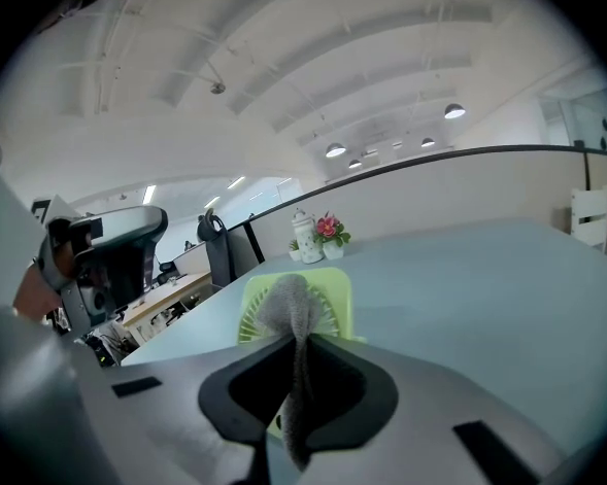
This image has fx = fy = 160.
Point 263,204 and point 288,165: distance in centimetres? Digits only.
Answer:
169
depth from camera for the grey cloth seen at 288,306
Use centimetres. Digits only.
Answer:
10
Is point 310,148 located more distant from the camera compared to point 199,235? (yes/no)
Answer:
Yes
